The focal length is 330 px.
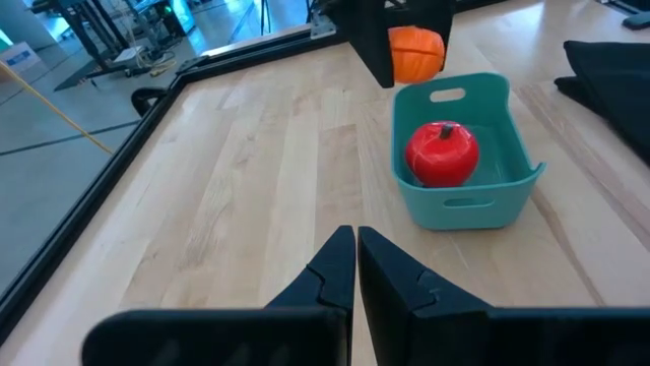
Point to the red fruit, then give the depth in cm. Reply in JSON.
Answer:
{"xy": [441, 156], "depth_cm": 25.2}

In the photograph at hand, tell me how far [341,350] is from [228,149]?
1.409 feet

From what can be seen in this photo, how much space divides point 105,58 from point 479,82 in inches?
168.91

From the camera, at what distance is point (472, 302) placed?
60 mm

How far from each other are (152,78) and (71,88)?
4.067ft

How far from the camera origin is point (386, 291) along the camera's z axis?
0.074 metres

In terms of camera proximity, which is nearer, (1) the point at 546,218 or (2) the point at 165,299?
(1) the point at 546,218

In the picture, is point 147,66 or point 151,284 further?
point 147,66

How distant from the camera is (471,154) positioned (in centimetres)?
25.2

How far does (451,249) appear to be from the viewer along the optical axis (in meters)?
0.251

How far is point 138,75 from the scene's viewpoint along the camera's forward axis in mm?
3316

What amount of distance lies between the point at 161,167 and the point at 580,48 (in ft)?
1.688

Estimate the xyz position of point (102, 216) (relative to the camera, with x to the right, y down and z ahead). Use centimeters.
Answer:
(-28.0, 3.6, 40.4)

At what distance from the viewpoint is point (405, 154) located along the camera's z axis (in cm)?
27.6

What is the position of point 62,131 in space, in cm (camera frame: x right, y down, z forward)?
(-225.3, -46.7, 276.5)

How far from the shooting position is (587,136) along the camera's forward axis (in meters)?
0.293

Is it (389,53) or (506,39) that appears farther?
(506,39)

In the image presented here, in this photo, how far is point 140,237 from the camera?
35.6 cm
